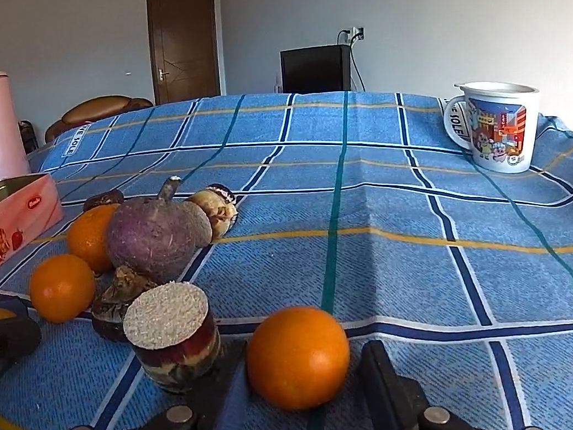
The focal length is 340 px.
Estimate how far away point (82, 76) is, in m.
3.013
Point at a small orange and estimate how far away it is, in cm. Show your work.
Position in the image: (298, 351)
Edges: (246, 358), (349, 358)
Apparent size = 349 - 246 = 103 px
Real size ≈ 3.4 cm
Depth = focal length · real size / apparent size = 340 · 3.4 / 103 = 11.2 cm
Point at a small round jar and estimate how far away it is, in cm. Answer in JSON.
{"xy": [169, 326], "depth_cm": 10.9}
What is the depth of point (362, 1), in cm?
135.4
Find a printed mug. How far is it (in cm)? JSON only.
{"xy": [492, 121], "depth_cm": 30.2}
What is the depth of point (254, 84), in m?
3.061
